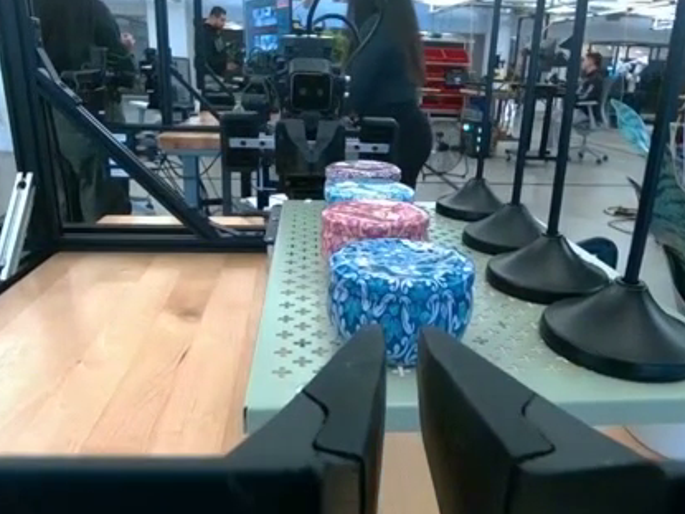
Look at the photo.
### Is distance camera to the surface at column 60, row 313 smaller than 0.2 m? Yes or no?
No

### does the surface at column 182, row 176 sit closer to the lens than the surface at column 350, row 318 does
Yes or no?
No

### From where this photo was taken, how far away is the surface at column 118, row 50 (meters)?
Approximately 2.11 m

